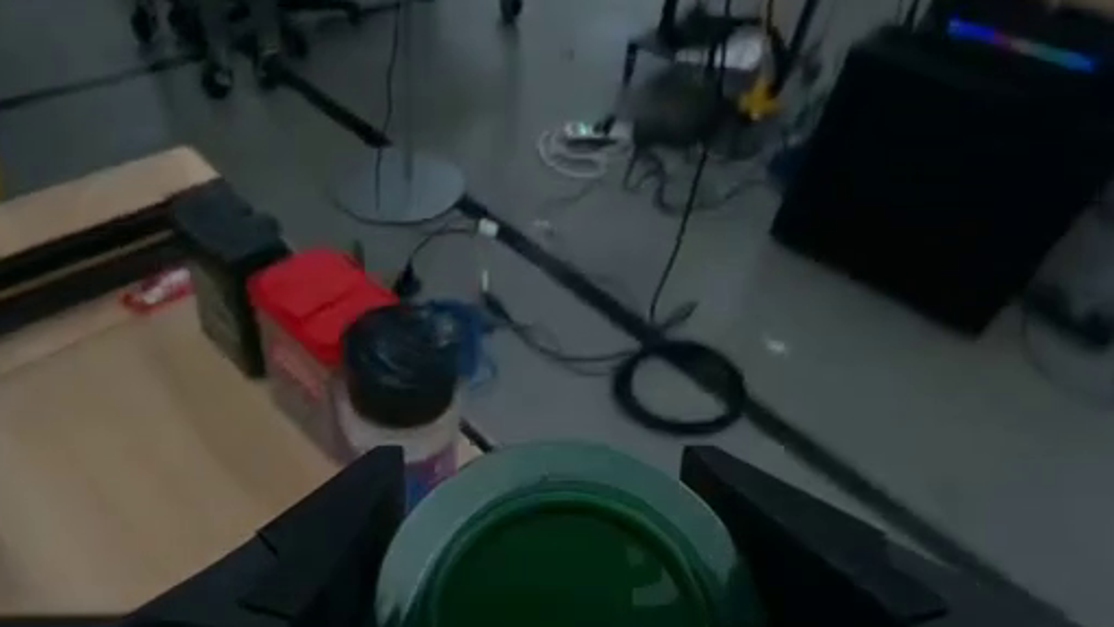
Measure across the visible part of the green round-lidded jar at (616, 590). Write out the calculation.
Real size ≈ 4.2 cm
Opposite edges: (376, 590), (752, 590)
Size in the image = 752 - 376 = 376 px
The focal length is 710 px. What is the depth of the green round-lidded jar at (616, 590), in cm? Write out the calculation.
Depth = focal length × real size / size in the image = 710 × 4.2 / 376 = 7.9 cm
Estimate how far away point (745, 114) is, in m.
2.21
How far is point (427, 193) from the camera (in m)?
2.08
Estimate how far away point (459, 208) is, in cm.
207.4
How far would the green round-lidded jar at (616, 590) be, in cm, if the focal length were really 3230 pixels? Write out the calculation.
Depth = focal length × real size / size in the image = 3230 × 4.2 / 376 = 36.1 cm
